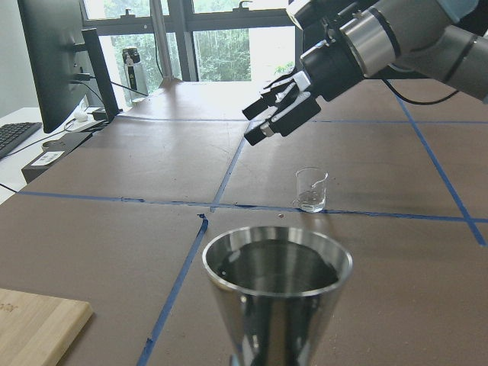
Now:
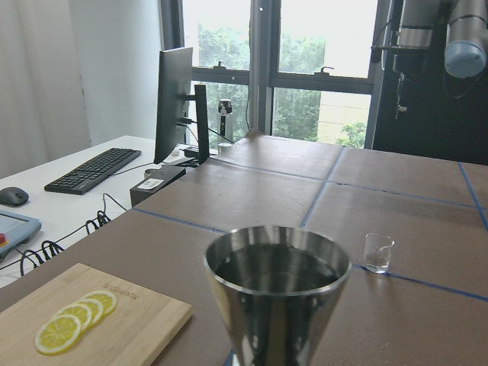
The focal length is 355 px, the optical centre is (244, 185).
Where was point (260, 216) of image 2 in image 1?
[178, 172]
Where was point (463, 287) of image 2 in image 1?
[407, 210]
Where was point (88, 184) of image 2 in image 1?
out of view
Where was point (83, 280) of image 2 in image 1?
out of view
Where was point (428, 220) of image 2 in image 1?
[362, 144]
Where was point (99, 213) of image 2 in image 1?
out of view
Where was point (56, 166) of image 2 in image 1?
out of view
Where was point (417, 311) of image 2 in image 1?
[361, 247]
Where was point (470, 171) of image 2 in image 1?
[399, 86]
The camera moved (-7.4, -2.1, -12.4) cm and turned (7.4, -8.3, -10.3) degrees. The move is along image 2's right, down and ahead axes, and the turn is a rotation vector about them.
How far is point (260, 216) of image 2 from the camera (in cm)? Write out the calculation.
Same point in image 1: (178, 172)
Lens distortion: small
With the camera's turn undone = (178, 172) rotated by (-7.4, 8.3, 10.3) degrees = (229, 211)
Shift in x = 229 - 260 = -31 px
Pixels from centre = 229 - 244 = -15 px
Depth = (focal length * move right - pixels from centre * move ahead) / shift = (355 * (-7.4) - (-15) * (-12.4)) / (-31) = (-2627 - 186) / (-31) = -2813 / (-31) = 90.7 cm
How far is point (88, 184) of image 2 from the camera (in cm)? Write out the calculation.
Same point in image 1: out of view, so can't triangulate
Estimated depth ≈ 124.5 cm
